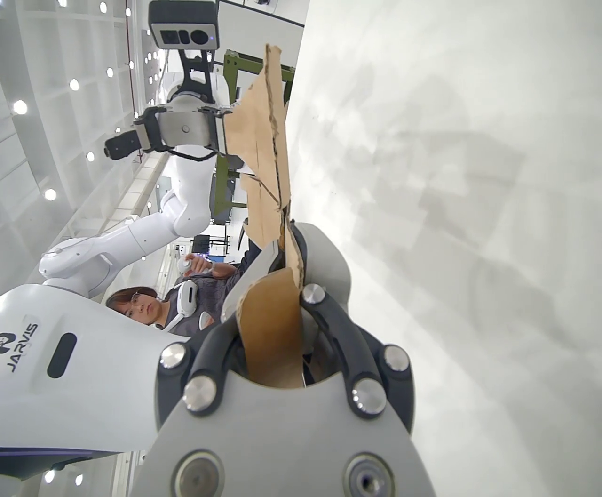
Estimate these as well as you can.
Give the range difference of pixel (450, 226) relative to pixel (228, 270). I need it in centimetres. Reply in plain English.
About -89cm.
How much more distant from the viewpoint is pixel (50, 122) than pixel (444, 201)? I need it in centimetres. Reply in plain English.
Pixel (50, 122) is 362cm farther back.
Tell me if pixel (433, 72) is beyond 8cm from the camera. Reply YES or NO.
YES.
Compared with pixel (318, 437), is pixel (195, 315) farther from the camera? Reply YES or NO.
YES.
